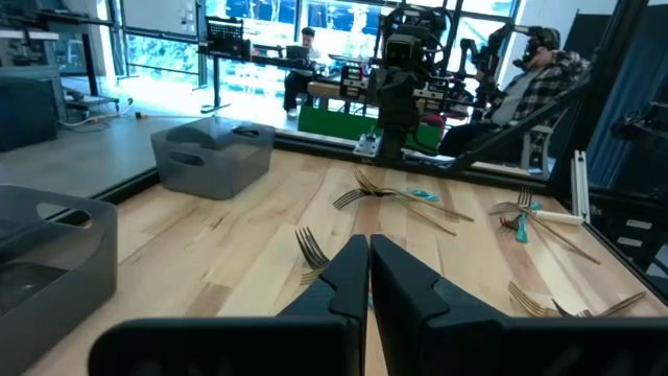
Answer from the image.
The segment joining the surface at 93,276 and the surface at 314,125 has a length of 1.75 metres.
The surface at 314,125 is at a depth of 1.97 metres.
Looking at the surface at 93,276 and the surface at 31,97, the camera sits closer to the surface at 93,276.
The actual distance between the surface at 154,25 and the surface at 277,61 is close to 1.64 metres.
